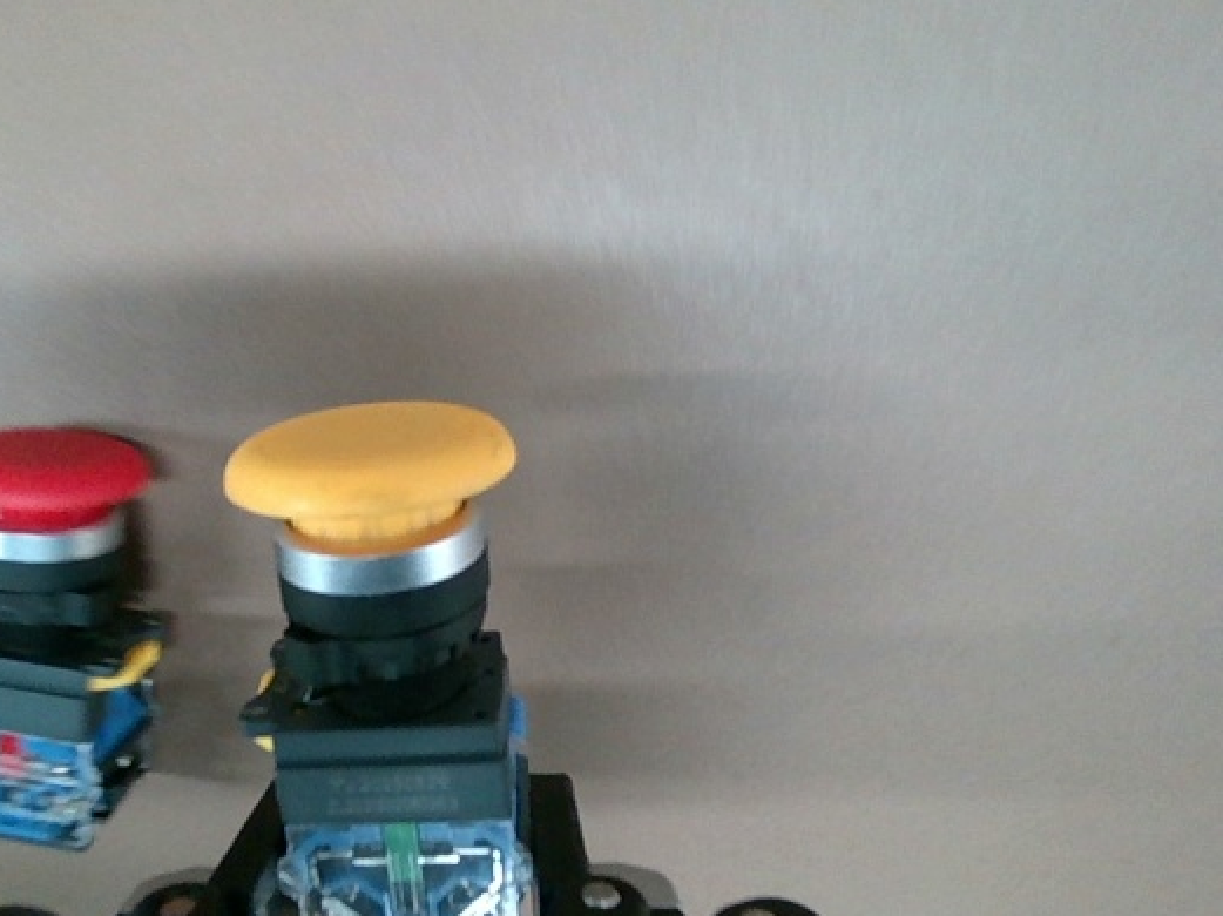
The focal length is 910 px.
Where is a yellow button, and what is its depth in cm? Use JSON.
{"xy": [365, 475], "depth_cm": 12.2}
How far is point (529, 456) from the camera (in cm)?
18.4
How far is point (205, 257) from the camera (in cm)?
17.9
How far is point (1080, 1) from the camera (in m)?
0.157
